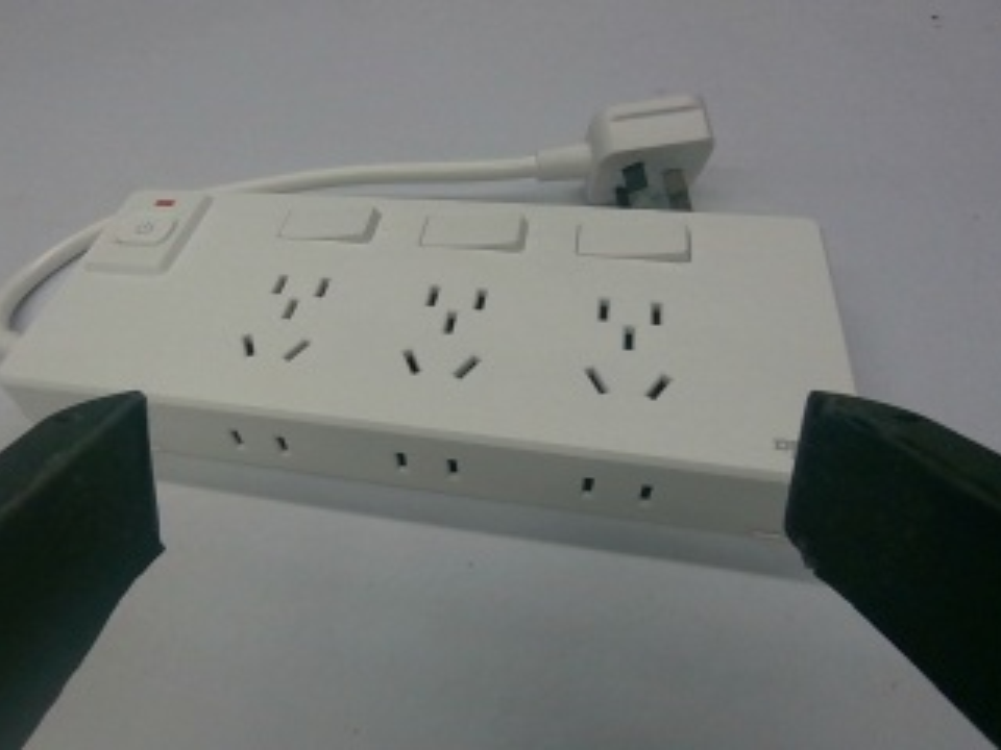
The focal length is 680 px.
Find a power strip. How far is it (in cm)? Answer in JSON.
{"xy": [564, 357], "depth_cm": 16.2}
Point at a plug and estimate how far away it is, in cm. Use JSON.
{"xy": [649, 148], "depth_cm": 20.2}
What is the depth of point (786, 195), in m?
0.225
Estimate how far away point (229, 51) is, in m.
0.348
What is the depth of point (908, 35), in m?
0.278
